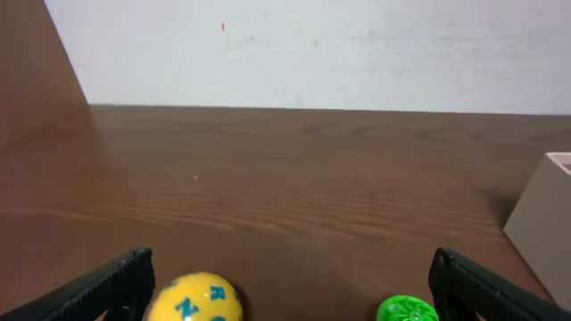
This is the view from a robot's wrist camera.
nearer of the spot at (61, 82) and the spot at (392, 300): the spot at (392, 300)
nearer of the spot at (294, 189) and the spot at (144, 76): the spot at (294, 189)
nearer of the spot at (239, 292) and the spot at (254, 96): the spot at (239, 292)
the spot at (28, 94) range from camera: 21.1 in
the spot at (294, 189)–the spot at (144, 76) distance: 17.1 in
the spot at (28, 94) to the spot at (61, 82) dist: 2.9 in
